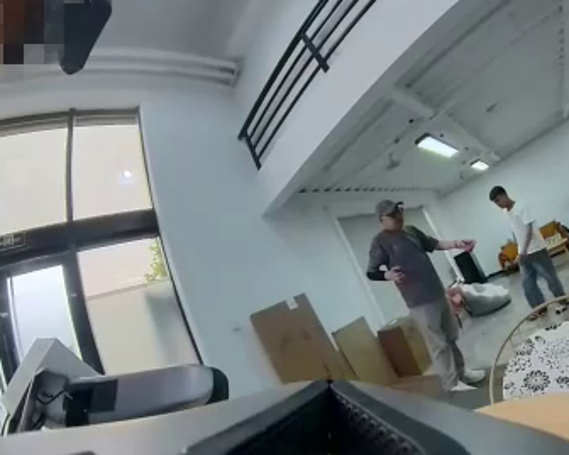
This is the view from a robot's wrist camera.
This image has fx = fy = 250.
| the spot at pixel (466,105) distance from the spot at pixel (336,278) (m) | 2.76 |
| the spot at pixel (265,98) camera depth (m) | 3.03 |
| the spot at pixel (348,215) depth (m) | 3.87 |
